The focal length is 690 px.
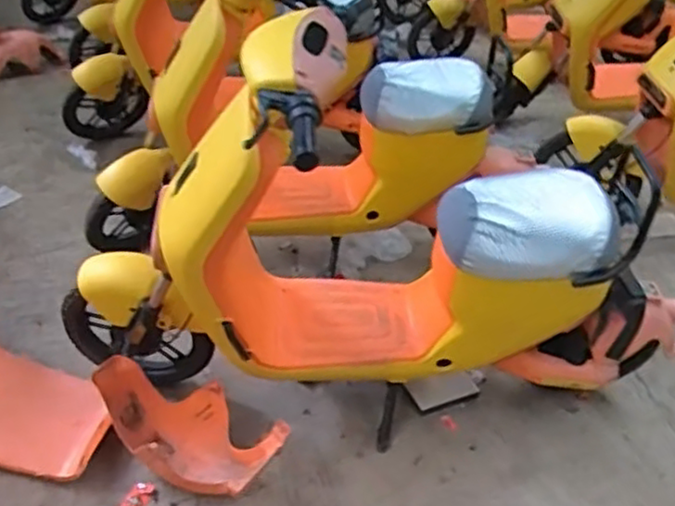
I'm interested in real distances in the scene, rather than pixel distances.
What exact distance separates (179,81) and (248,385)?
0.754m

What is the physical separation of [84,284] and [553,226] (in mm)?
970

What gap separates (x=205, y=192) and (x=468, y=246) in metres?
0.527

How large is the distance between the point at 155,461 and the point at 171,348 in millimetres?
251

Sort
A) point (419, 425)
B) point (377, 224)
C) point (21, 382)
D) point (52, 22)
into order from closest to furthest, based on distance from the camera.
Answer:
1. point (21, 382)
2. point (419, 425)
3. point (377, 224)
4. point (52, 22)

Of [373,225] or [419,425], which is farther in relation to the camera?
[373,225]

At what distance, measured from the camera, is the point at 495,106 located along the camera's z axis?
1.965m

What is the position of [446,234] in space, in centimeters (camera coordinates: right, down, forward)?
(21.9, -3.7, 140.8)

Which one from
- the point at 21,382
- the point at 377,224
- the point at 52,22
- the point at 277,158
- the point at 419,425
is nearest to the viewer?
the point at 277,158

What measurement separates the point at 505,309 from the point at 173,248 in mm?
691

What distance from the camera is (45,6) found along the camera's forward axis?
247.4 cm

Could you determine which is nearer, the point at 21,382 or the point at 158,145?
the point at 21,382

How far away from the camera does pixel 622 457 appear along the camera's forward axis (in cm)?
173.7

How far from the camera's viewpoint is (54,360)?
1.727 meters

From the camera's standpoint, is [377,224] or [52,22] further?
[52,22]

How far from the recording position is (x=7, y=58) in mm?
2352

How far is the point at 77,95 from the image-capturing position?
6.412 ft

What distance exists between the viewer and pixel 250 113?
1127 millimetres

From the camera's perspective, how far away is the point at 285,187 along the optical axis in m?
1.922

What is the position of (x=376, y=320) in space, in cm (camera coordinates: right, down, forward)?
(9.1, 15.6, 162.6)

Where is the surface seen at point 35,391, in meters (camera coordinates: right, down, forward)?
(-0.672, 0.309, 1.526)

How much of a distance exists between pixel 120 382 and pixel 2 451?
282 mm

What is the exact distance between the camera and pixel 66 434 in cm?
149.7
